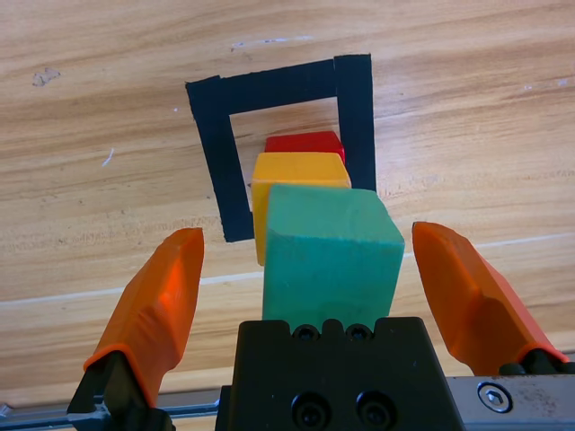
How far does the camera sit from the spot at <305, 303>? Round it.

Roughly 0.11 m from the viewpoint.

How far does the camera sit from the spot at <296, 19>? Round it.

Roughly 0.18 m from the viewpoint.

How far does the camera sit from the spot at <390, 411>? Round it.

Roughly 0.06 m from the viewpoint.

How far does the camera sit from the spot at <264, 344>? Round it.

Roughly 0.08 m from the viewpoint.

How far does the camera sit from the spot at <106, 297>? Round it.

Roughly 0.26 m from the viewpoint.

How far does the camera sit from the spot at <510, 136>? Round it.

Roughly 0.21 m from the viewpoint.

